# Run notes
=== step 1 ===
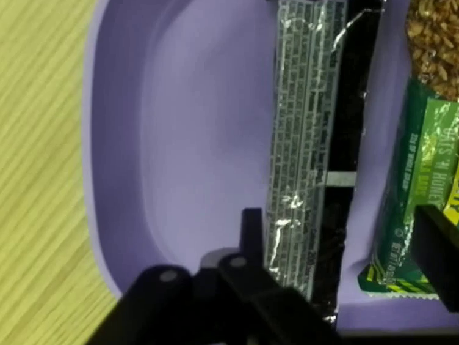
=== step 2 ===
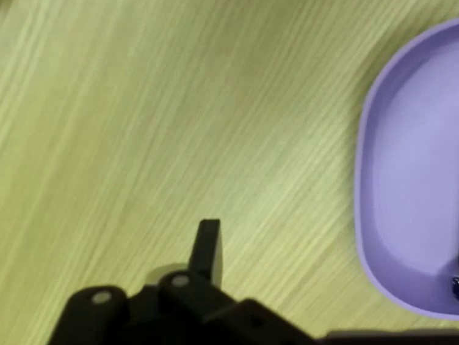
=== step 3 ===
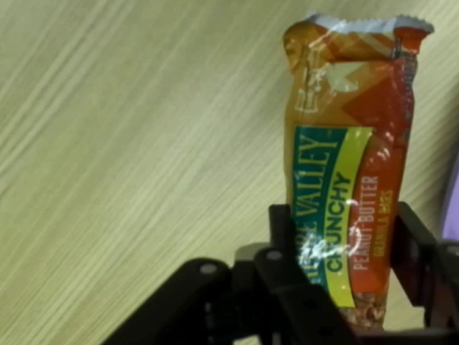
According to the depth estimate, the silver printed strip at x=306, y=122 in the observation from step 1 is 0.174 m from the camera.
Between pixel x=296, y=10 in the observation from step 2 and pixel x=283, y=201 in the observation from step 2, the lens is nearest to pixel x=296, y=10 in the observation from step 2.
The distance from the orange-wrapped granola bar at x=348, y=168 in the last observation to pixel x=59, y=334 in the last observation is 0.310 m.
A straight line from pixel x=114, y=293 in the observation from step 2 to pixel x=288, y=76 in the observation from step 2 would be 0.193 m long.
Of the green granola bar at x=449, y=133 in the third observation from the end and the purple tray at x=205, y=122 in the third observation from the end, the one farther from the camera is the purple tray.
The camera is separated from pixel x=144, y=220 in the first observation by 0.211 m.
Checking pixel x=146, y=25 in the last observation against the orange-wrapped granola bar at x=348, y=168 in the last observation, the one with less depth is the orange-wrapped granola bar at x=348, y=168 in the last observation.
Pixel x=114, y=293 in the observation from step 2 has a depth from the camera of 0.110 m.
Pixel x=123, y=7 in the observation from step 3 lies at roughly 0.255 m from the camera.
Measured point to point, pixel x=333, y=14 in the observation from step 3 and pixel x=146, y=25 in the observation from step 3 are 0.106 m apart.
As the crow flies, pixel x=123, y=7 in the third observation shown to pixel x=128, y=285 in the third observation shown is 0.197 m.
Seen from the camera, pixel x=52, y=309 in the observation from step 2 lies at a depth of 0.356 m.
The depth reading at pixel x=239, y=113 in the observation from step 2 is 0.282 m.
